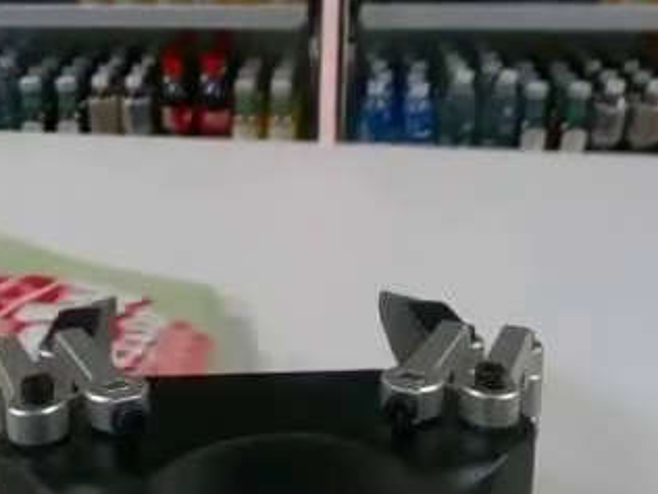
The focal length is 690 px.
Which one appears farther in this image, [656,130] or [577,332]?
[656,130]

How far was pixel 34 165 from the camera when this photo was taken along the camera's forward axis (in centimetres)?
46.3

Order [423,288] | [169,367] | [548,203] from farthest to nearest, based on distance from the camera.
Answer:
[548,203]
[423,288]
[169,367]

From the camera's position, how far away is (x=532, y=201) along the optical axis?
1.468 feet

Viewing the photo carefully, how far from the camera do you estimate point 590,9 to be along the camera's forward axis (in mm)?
1203

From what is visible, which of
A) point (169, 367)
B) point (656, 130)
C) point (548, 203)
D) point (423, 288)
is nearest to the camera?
point (169, 367)

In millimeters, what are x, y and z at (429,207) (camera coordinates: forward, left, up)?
(435, -61, 25)

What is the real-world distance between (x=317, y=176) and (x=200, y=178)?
79 millimetres

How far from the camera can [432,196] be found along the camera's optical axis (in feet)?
1.464

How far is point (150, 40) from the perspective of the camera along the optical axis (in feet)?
4.884

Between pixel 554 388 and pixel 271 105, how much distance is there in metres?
1.086

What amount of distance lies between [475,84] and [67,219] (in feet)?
3.514

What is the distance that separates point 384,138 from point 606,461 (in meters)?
1.100

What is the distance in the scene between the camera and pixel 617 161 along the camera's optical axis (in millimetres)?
495

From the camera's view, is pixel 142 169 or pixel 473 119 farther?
pixel 473 119

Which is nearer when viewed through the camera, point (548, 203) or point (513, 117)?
point (548, 203)

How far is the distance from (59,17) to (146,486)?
1.252m

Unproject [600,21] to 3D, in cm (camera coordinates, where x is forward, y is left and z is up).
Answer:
(121.8, -46.8, 39.0)

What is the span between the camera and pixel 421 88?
1.309 metres

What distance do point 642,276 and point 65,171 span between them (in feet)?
1.180

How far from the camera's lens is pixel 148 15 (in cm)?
120.6

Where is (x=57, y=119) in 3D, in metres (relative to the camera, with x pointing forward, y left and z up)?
(1.358, 0.557, 0.259)

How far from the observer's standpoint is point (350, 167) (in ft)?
1.568
